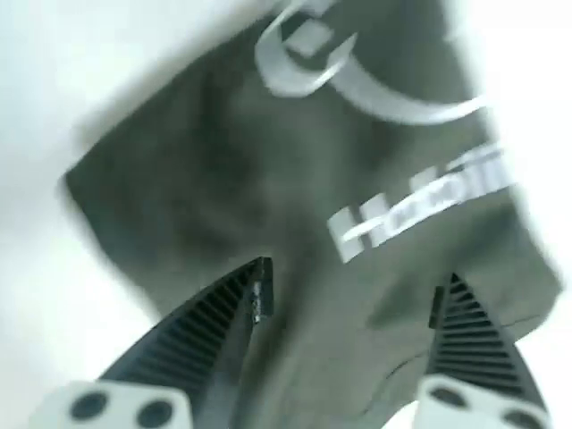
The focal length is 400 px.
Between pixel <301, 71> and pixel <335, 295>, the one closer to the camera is pixel <301, 71>.
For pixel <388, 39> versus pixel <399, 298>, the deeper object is pixel <399, 298>.
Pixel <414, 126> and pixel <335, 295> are 0.076 meters apart.
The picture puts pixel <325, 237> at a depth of 0.165 meters.
